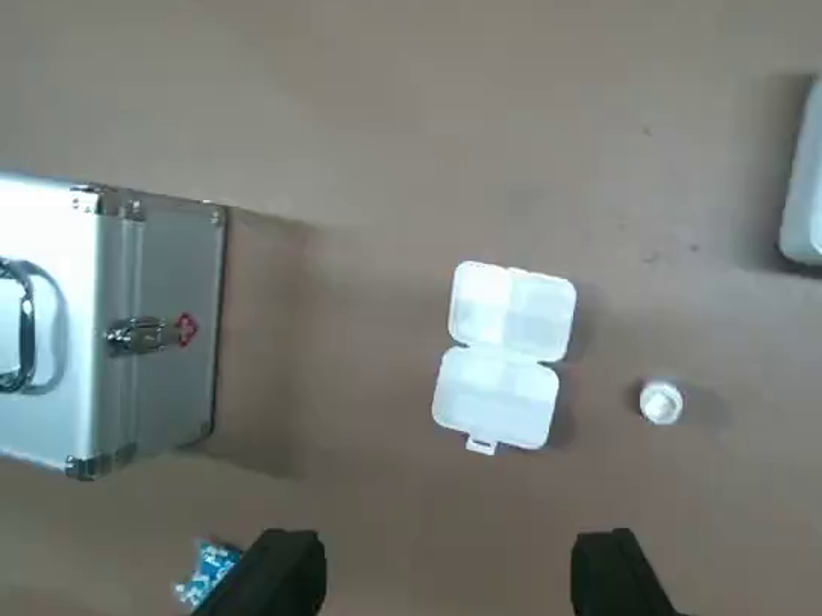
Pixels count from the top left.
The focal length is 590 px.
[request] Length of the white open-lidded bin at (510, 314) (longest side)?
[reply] 164 mm
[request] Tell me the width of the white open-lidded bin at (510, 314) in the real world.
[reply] 97 mm
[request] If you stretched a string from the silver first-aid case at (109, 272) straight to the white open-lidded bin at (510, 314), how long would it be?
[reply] 332 mm
